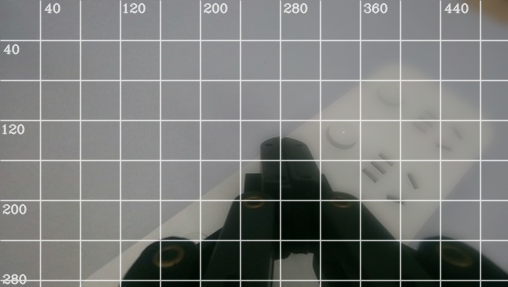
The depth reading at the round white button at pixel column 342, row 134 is thirteen centimetres.
